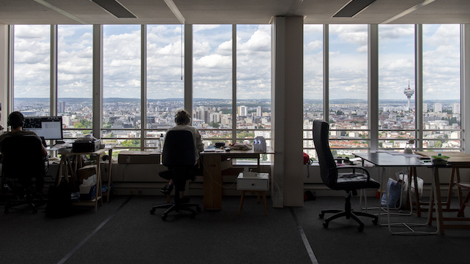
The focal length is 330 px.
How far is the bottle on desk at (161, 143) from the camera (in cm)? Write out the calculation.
Edges: (162, 133), (160, 151)
Real span ~ 31.3 cm
Span in the image = sqrt((162 - 160)**2 + (151 - 133)**2) = 18 px
Depth = focal length * real span / span in the image = 330 * 31.3 / 18 = 573.8 cm
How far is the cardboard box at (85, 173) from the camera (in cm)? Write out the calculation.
Edges: (77, 177), (96, 165)
Real span ~ 33.6 cm
Span in the image = sqrt((96 - 77)**2 + (177 - 165)**2) = 22 px
Depth = focal length * real span / span in the image = 330 * 33.6 / 22 = 504.0 cm
